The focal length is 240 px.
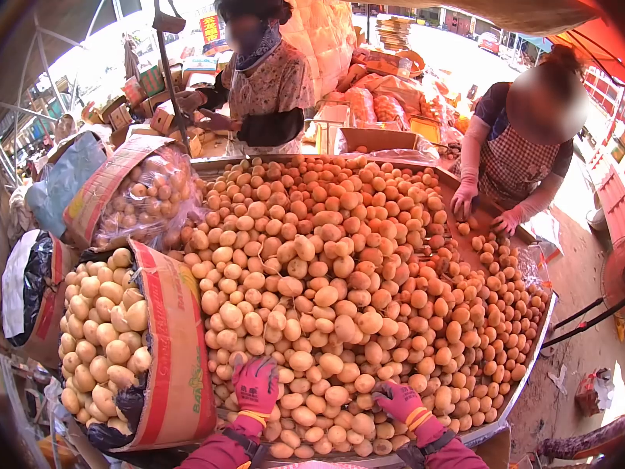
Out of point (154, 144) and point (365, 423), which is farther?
point (154, 144)

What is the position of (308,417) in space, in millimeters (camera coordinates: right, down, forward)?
(-12, 388, 402)

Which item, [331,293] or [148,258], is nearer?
[148,258]

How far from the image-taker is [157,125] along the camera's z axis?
2.072m

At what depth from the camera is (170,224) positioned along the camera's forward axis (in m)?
0.606

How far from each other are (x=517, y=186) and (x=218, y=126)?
115.1 centimetres

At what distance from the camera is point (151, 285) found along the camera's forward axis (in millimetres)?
322

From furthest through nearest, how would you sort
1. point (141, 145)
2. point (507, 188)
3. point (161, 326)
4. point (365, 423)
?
1. point (507, 188)
2. point (141, 145)
3. point (365, 423)
4. point (161, 326)

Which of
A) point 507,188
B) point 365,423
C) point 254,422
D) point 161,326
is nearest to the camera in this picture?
point 161,326

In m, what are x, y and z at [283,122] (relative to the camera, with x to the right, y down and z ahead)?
(-0.094, -0.354, 0.701)

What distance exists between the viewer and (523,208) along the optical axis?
0.648 metres

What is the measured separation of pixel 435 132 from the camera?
1268 mm

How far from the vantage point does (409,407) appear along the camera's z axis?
13.56 inches

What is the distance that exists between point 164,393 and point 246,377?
188 millimetres

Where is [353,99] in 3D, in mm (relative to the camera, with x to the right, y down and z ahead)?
(346, -1184, 1839)

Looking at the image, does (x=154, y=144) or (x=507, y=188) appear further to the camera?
(x=507, y=188)

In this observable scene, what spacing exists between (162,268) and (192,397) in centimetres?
24.7

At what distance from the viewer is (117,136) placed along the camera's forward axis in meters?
1.947

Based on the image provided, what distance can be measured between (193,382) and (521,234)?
3.688ft

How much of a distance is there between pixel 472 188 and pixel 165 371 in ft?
3.276

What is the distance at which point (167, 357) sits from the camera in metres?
0.278

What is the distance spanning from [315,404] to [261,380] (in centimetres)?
13.6

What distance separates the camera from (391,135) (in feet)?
3.396
